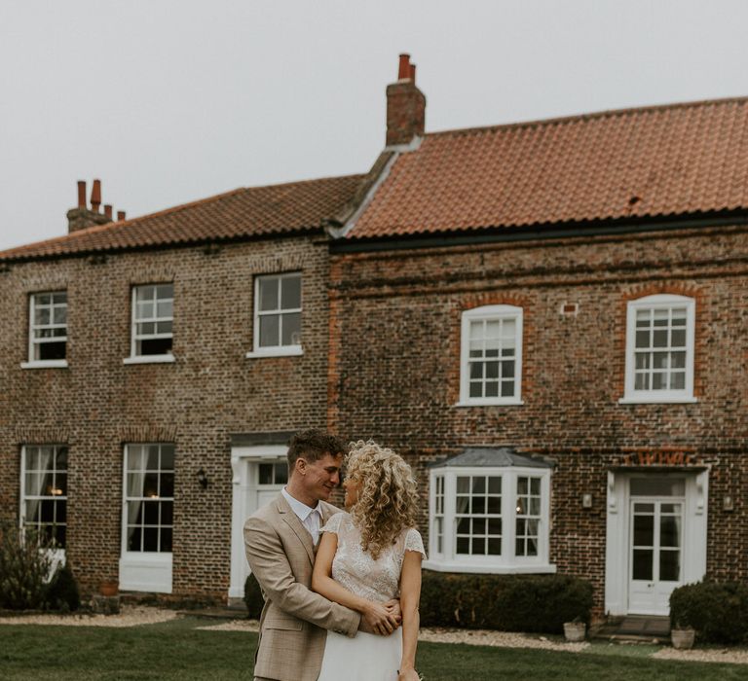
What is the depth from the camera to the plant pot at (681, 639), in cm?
1581.2
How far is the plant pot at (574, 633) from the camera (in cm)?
1671.9
